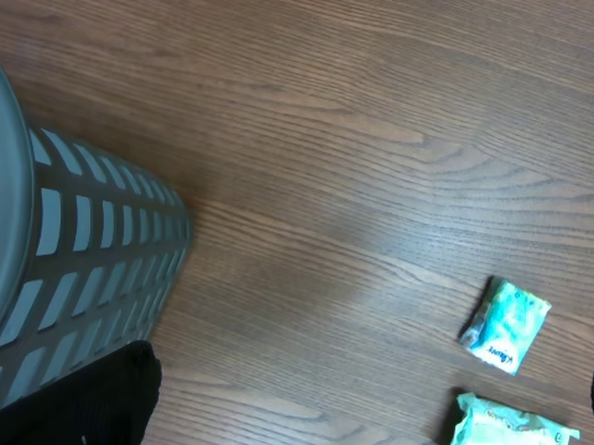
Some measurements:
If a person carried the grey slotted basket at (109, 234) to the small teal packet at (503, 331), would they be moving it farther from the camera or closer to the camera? farther
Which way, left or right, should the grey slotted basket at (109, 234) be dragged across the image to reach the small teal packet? right
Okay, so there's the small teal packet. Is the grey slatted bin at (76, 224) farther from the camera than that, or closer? closer
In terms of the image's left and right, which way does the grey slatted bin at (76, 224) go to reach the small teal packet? right
